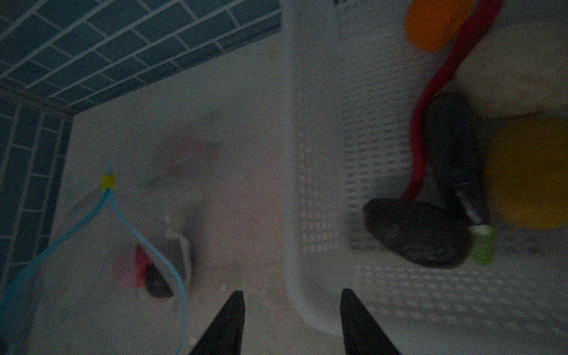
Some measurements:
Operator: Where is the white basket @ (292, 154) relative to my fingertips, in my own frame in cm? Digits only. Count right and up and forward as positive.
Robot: (0.5, 3.0, 11.2)
